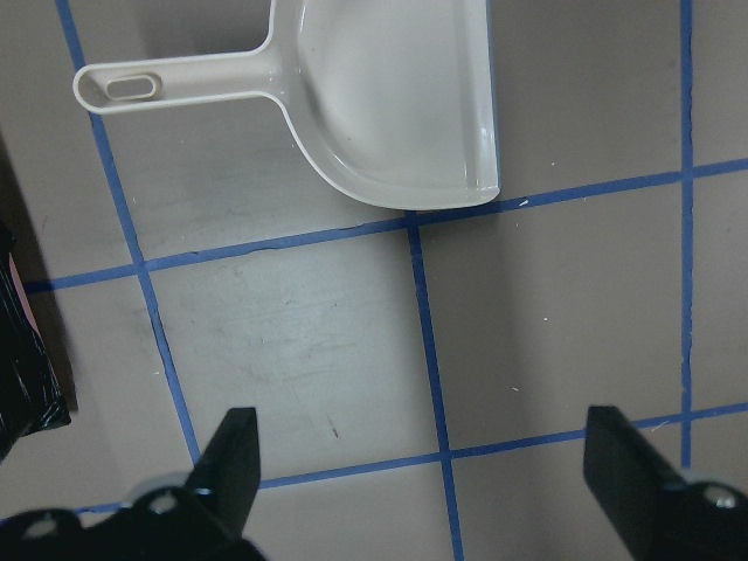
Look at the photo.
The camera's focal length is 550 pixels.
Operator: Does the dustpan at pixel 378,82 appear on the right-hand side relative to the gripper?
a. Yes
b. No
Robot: b. No
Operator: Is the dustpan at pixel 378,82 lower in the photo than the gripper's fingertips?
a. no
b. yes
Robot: a. no
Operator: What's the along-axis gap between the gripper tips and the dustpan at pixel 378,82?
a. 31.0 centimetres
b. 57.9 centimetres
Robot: a. 31.0 centimetres
